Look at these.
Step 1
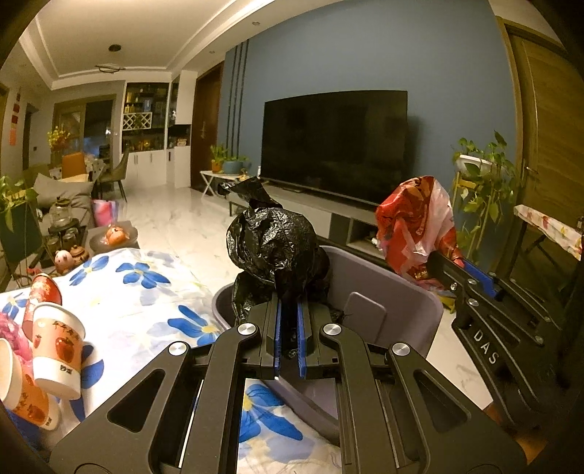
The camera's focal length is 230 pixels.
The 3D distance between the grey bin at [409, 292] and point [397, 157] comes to 49.6 inches.
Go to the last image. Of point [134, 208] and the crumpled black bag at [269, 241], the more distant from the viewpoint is point [134, 208].
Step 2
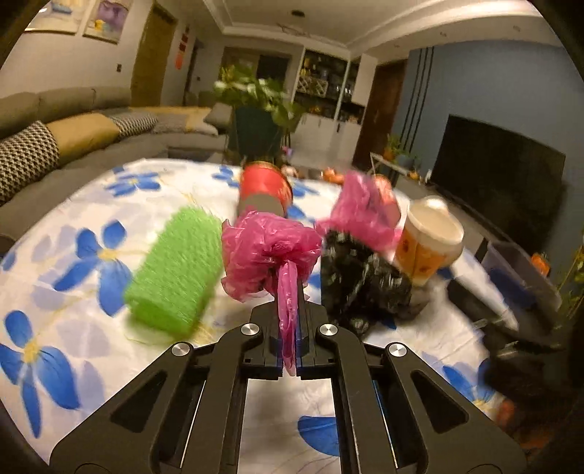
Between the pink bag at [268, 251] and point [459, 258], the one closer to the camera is the pink bag at [268, 251].
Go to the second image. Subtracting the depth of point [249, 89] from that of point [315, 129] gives 159.7 inches.
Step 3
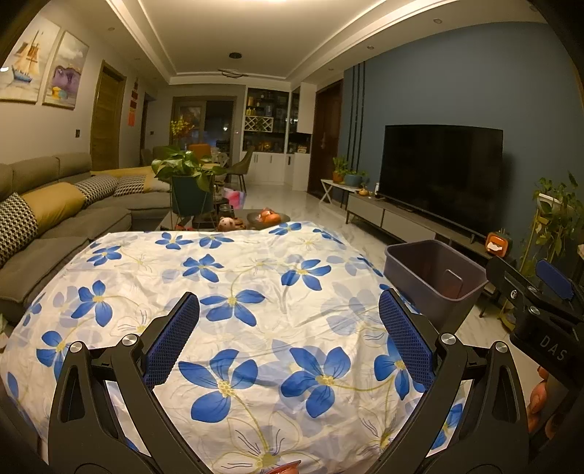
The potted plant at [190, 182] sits 28.2 inches from the camera.
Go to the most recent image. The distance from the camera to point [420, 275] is 21.8 inches.
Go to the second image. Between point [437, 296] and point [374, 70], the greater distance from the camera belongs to point [374, 70].
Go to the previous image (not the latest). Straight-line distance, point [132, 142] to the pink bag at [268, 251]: 67.6 inches.
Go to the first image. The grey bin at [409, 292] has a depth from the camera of 10.8 inches.
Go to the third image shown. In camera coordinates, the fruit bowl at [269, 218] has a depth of 42.2 inches.
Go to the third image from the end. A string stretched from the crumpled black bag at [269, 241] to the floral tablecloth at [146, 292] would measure 10.3 inches.
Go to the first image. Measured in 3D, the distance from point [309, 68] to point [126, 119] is 155.0 inches.
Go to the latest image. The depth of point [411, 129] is 70.5 inches.
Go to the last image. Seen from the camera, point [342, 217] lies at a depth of 115.3 inches.
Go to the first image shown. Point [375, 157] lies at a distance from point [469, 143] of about 26.5 inches.
